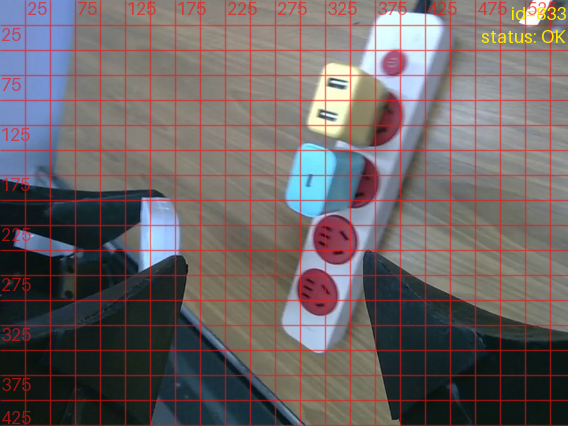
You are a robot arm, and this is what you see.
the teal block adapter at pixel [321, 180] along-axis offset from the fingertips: 68 millimetres.
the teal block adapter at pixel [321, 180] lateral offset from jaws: 27 millimetres to the right.
